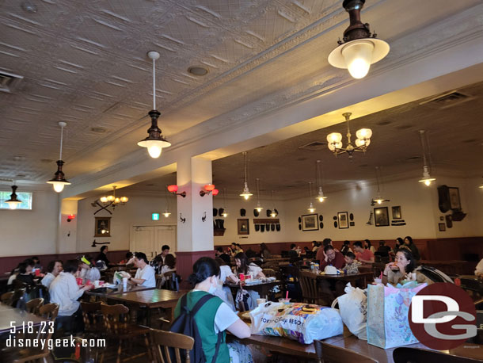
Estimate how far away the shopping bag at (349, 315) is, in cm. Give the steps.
Opposite edges: (349, 282), (349, 332)
Physical size ≈ 33.7 cm
Size in pixels = 332 − 282 = 50 px
Focal length ≈ 350 px
Distance = focal length × physical size / size in pixels = 350 × 33.7 / 50 = 235.9 cm
